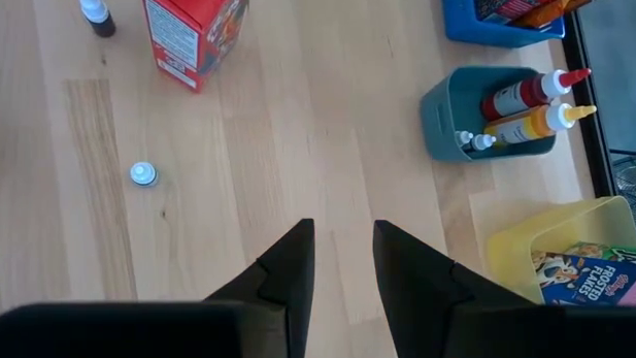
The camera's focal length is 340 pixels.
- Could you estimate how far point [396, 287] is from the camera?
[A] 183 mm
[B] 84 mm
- [B] 84 mm
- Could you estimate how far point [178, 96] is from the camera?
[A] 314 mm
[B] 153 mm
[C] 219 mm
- [A] 314 mm
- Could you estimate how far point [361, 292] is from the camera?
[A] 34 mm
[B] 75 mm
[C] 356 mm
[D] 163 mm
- [C] 356 mm
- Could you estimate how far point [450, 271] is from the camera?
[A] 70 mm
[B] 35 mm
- [A] 70 mm
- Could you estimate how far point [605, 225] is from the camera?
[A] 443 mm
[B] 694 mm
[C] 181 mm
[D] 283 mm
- [A] 443 mm
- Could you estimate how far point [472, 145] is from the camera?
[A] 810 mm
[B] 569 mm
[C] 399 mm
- [C] 399 mm
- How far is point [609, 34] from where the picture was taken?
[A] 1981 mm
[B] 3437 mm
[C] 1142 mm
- [A] 1981 mm
